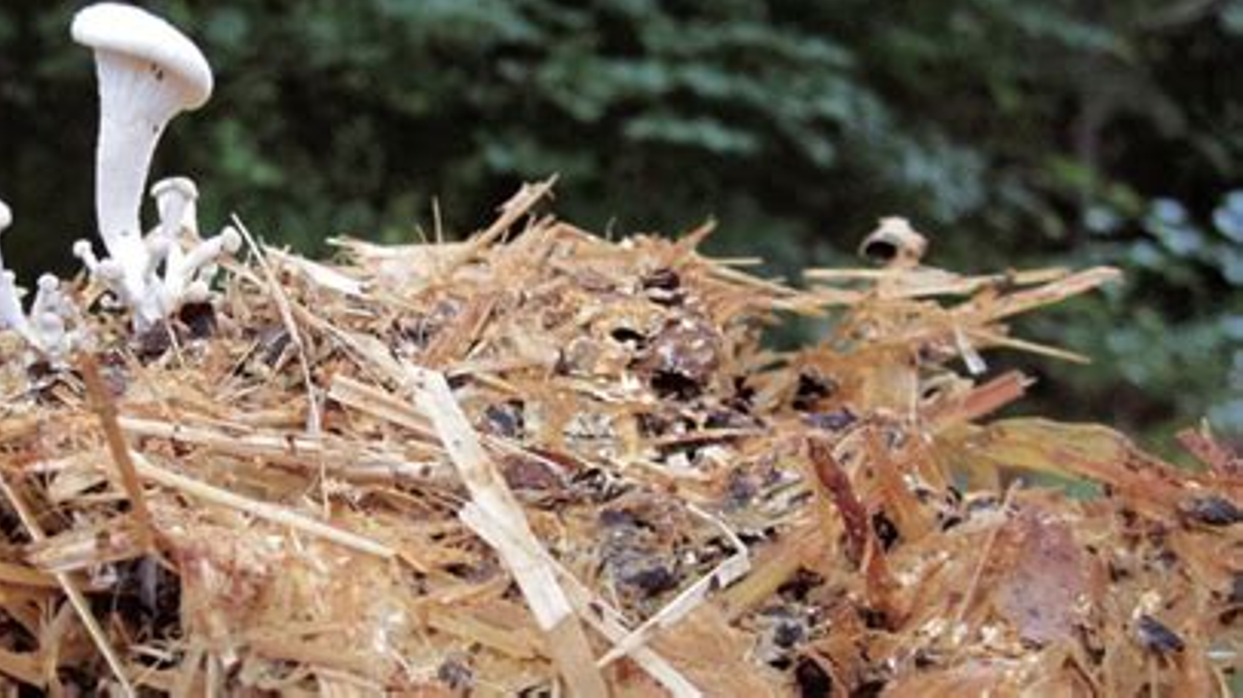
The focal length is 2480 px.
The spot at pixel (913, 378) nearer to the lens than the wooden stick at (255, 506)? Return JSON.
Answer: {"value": false}
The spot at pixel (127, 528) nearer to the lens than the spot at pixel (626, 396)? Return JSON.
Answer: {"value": true}
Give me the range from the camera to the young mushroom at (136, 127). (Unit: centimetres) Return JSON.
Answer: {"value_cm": 61}
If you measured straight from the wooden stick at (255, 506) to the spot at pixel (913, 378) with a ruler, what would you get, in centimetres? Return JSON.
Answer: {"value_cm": 25}
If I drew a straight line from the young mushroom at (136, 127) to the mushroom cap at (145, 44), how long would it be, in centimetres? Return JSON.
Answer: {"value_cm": 4}
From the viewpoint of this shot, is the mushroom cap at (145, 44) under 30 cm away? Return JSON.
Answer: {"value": false}
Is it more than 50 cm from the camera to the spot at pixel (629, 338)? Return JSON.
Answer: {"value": true}
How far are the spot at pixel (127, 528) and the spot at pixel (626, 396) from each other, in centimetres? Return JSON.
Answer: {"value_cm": 15}
